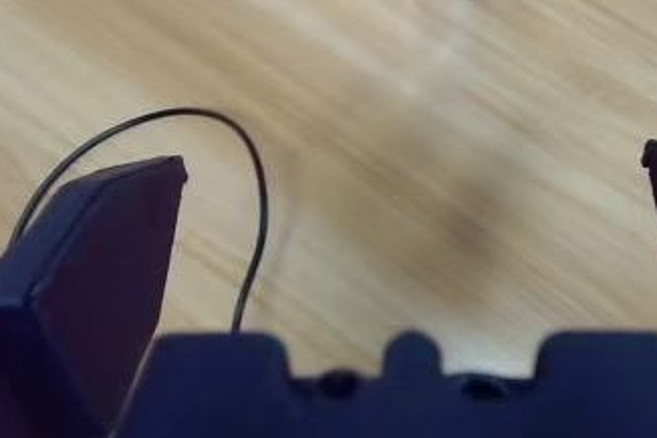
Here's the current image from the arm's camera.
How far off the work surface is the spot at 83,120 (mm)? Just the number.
0
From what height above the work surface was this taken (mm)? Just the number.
294
